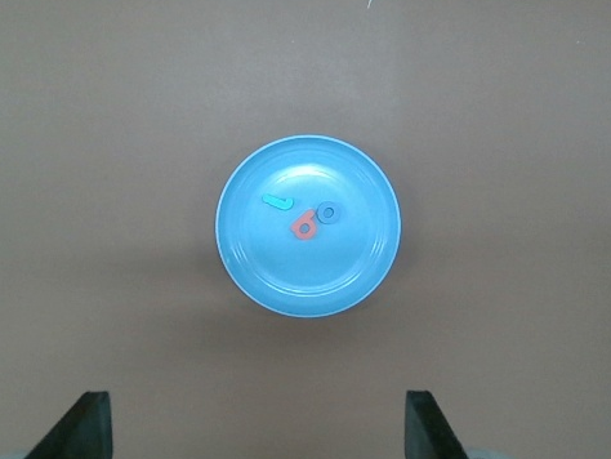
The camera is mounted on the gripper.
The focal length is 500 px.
Operator: Should the TCP slide left or right to align with the blue plate at (313, 280)?
Robot: right
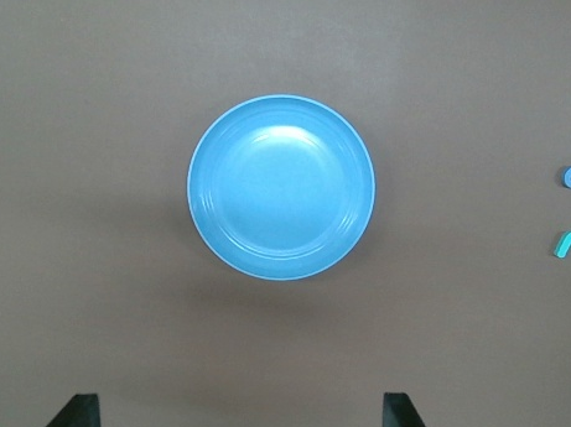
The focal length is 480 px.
Operator: Should the TCP slide left or right to align with the blue plate at (281, 187)?
Robot: right
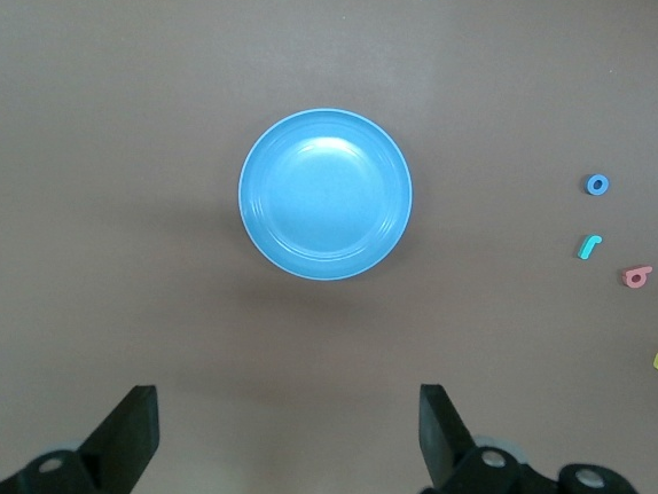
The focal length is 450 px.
Operator: Should the TCP slide left or right to align with the blue plate at (323, 194)?
Robot: right
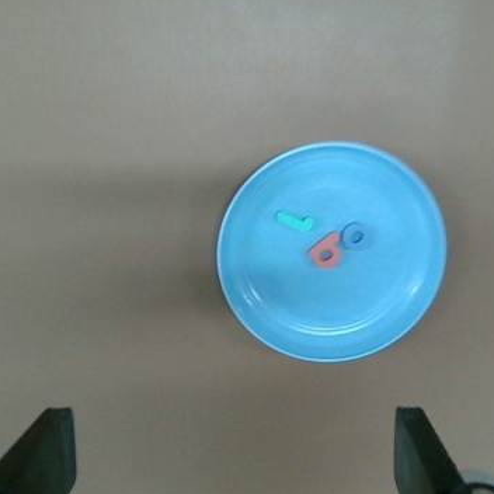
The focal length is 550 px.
Operator: Should the TCP slide left or right to align with the salmon letter at (327, 250)?
Robot: right
